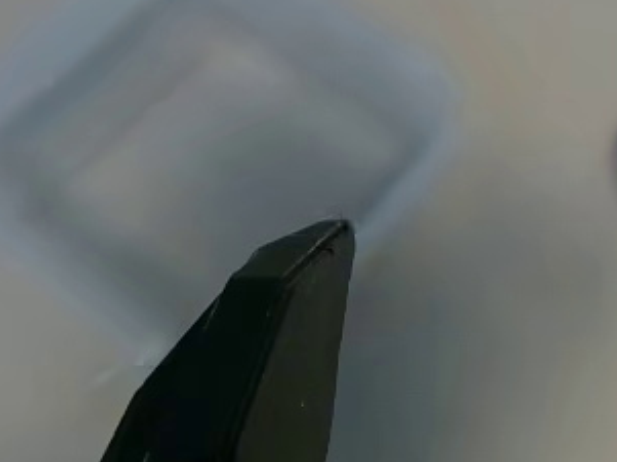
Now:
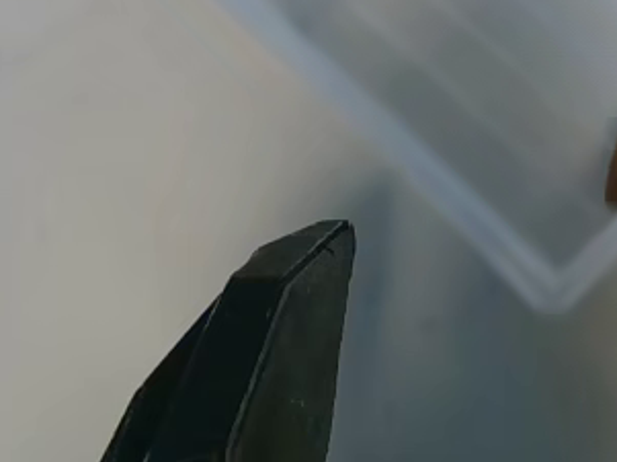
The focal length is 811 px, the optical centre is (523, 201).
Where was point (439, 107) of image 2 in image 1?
[146, 273]
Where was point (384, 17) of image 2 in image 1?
[101, 205]
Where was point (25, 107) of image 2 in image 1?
out of view
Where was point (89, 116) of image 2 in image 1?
out of view
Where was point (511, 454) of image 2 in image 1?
out of view
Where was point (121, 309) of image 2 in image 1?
out of view
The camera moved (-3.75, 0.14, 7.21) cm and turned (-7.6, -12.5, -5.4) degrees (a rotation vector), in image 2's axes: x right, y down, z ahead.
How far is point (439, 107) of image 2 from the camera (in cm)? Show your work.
In image 1: (146, 273)
Lens distortion: small
Corrected for the turn = (146, 273) rotated by (7.6, 12.5, 5.4) degrees = (345, 138)
Parallax in x = 345 - 439 = -94 px
Pixels from centre = 345 - 523 = -178 px
Depth = (focal length × move right - pixels from centre × move ahead) / parallax = (811 × (-3.75) - (-178) × 7.21) / (-94) = (-3041.25 - (-1283.38)) / (-94) = -1757.87 / (-94) = 18.7 cm
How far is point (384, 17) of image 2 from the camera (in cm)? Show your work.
In image 1: (101, 205)
Lens distortion: small
Corrected for the turn = (101, 205) rotated by (7.6, 12.5, 5.4) degrees = (309, 72)
Parallax in x = 309 - 384 = -75 px
Pixels from centre = 309 - 523 = -214 px
Depth = (focal length × move right - pixels from centre × move ahead) / parallax = (811 × (-3.75) - (-214) × 7.21) / (-75) = (-3041.25 - (-1542.94)) / (-75) = -1498.31 / (-75) = 20.0 cm
